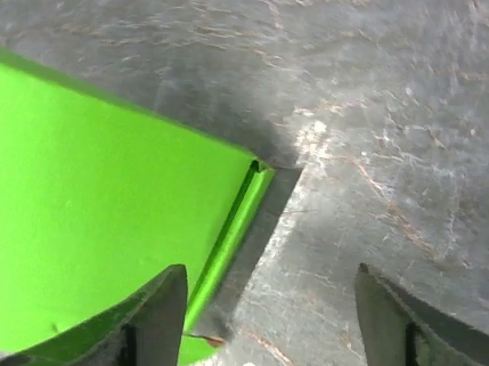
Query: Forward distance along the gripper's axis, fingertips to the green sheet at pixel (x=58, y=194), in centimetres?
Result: 1.7 centimetres.
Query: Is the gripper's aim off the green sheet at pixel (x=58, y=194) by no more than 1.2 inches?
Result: No.
